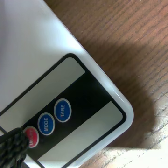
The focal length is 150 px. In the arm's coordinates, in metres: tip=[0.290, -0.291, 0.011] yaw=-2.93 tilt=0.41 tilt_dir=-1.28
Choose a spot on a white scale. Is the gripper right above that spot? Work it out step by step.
White scale: pixel (51, 42)
Where the gripper would land: (97, 136)
Error right in the image ≈ -0.026 m
Error up in the image ≈ 0.058 m
Image right, in the arm's axes = (cos(yaw), sin(yaw)) = (cos(-2.93), sin(-2.93)) = (-0.978, -0.210)
Image up, in the arm's axes = (-sin(yaw), cos(yaw)) = (0.210, -0.978)
Move = error right × image right + error up × image up = -0.026 × (-0.978, -0.210) + 0.058 × (0.210, -0.978) = (0.038, -0.051) m
New position = tip + move = (0.290, -0.291) + (0.038, -0.051) = (0.328, -0.342) m
Distance to move = √(0.038² + (-0.051)²) = 0.064 m
Lined up (within 0.02 m)? 0.064 ≥ 0.02, so no
